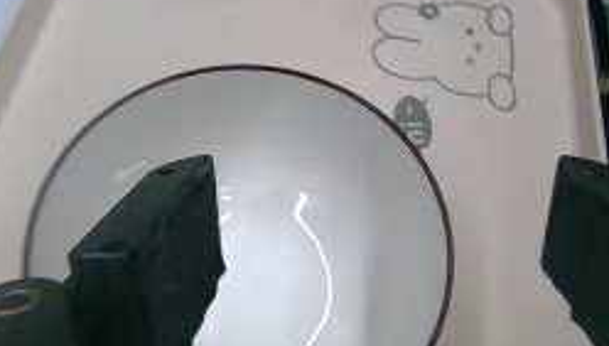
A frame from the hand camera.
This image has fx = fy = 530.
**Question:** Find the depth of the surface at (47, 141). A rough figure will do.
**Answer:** ~9 inches

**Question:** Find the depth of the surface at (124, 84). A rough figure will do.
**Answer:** ~10 inches

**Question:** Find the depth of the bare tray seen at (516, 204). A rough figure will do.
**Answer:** ~9 inches

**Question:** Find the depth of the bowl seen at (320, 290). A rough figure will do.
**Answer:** ~8 inches

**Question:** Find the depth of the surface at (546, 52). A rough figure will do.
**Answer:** ~10 inches

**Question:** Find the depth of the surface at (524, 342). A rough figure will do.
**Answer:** ~8 inches

